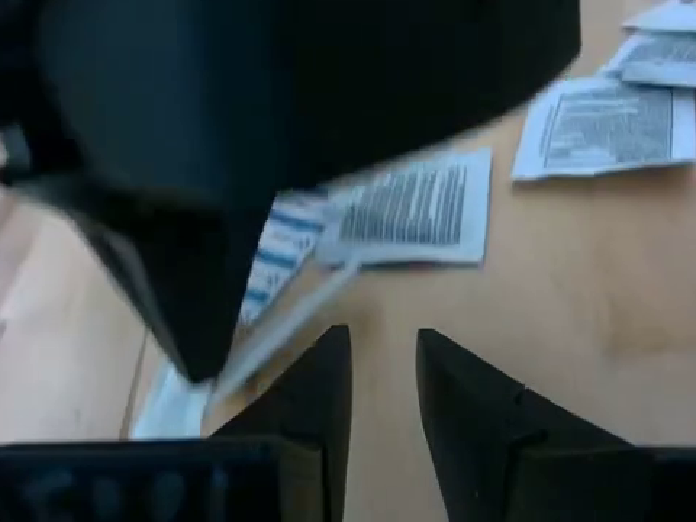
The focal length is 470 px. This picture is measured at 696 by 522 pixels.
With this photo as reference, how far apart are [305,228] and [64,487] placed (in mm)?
139

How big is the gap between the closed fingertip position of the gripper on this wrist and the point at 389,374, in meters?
0.016

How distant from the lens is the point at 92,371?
162 mm

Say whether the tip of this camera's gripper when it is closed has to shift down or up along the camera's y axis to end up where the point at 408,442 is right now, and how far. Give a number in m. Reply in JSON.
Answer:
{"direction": "down", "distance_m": 0.023}

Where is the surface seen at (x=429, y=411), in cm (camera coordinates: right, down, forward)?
(1.6, 2.9, 9.1)

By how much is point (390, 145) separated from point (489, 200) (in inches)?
4.54

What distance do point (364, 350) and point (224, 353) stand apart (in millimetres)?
41

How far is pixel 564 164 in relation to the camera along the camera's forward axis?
0.479ft

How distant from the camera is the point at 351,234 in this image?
0.160m

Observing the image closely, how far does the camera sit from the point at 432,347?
3.66 inches

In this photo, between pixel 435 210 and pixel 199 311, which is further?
pixel 435 210

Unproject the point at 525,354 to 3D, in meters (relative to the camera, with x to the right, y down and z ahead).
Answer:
(0.043, 0.023, 0.114)

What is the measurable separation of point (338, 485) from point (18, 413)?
0.140 meters

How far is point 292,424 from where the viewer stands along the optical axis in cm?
6.3

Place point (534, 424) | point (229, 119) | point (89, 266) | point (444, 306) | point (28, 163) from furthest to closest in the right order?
point (89, 266) > point (444, 306) > point (28, 163) > point (534, 424) > point (229, 119)

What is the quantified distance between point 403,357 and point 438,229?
0.147 ft

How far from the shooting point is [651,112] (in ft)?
0.483

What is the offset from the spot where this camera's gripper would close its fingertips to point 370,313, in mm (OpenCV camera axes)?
(-3, -4, 28)

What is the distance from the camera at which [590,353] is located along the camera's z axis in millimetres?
109

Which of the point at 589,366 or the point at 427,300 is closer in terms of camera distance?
the point at 589,366

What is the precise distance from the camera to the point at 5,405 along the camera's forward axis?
0.546ft

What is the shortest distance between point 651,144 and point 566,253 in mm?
46

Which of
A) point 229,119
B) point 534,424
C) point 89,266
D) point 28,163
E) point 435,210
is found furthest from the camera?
point 89,266

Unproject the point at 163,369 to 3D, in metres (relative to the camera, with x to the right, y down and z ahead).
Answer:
(-0.060, 0.035, 0.152)

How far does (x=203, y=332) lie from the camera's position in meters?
0.127

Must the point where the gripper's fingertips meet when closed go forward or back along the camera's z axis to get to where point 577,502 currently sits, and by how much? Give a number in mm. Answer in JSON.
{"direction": "back", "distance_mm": 64}

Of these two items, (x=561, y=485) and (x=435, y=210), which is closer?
(x=561, y=485)
